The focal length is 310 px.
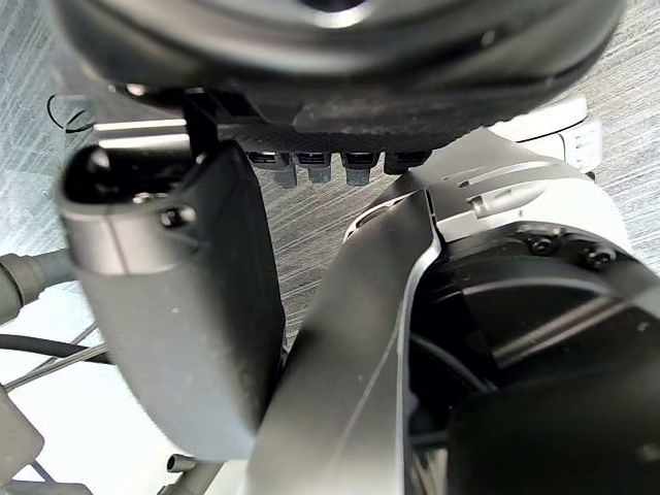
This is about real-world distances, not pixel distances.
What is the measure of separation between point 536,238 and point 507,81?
0.058 meters

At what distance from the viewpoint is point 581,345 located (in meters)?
0.067

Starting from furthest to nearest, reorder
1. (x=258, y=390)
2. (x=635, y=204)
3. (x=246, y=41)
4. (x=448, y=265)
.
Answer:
(x=635, y=204) > (x=448, y=265) > (x=258, y=390) > (x=246, y=41)

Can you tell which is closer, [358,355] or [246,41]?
[246,41]

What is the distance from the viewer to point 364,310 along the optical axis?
74 millimetres

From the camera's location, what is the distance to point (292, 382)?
2.70 inches

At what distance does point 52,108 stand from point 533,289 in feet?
4.086

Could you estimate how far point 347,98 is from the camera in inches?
1.95

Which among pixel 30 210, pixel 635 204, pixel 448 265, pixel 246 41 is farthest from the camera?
pixel 30 210

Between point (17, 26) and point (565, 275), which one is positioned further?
point (17, 26)

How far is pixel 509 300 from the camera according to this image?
0.252ft

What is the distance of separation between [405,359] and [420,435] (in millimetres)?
21

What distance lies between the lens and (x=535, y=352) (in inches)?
2.66

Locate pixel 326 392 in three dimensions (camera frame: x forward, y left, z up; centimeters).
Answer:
(6.2, 0.2, -2.8)

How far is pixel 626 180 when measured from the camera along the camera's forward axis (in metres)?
0.563

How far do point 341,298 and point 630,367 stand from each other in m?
0.055

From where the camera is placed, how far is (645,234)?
584 mm

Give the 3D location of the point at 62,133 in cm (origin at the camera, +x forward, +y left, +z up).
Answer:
(89.9, 79.3, 33.6)

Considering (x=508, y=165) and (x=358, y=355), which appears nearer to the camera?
(x=358, y=355)

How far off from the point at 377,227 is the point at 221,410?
2.78 inches

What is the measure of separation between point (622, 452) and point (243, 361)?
0.056 meters

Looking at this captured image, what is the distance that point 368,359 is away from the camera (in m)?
0.063

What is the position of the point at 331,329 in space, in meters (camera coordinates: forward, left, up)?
(0.074, 0.001, -0.019)
